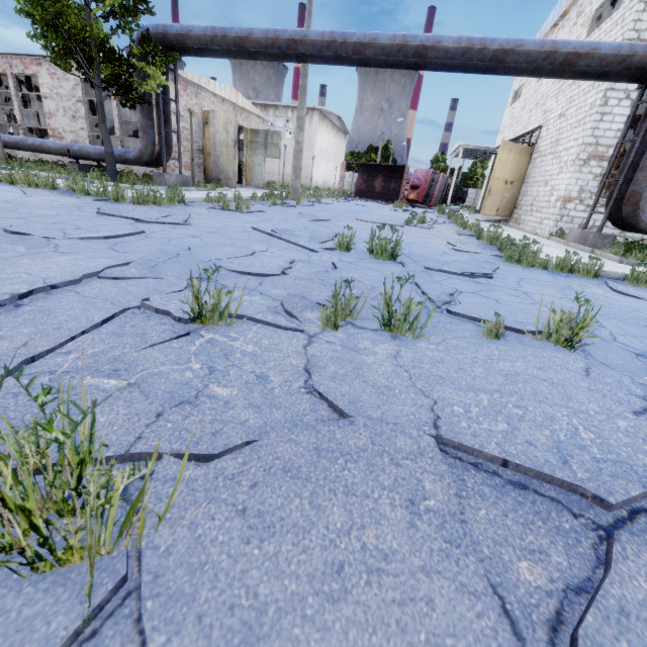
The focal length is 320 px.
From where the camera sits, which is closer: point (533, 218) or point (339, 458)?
point (339, 458)

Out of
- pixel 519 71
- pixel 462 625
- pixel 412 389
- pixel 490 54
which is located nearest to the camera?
pixel 462 625

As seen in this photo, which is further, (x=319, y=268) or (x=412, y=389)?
(x=319, y=268)

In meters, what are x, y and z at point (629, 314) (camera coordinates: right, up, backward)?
(3.62, 0.10, -3.83)

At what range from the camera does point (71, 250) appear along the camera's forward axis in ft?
11.5

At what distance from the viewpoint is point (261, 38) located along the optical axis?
34.4 ft

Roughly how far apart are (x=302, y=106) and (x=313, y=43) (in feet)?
15.7

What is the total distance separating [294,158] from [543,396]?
16437mm

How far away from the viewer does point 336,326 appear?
2373mm

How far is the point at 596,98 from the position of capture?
41.3 ft

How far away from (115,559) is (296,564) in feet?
1.54

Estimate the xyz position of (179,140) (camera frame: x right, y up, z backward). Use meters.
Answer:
(-6.06, 7.72, -13.62)

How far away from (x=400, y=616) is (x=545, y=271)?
21.8 ft

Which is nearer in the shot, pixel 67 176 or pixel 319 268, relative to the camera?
pixel 319 268

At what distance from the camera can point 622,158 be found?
85.5 feet

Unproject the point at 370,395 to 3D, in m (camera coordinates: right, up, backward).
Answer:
(0.24, -0.37, -1.64)

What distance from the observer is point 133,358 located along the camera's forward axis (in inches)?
63.5

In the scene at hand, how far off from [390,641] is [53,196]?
9.66 m

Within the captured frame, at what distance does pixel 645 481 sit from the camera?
4.00 ft

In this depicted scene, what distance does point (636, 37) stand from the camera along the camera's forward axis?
11469 millimetres

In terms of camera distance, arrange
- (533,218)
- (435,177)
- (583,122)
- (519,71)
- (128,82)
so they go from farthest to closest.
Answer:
(435,177), (533,218), (583,122), (128,82), (519,71)

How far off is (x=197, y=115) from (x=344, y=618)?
22.3m

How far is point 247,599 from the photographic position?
79 centimetres
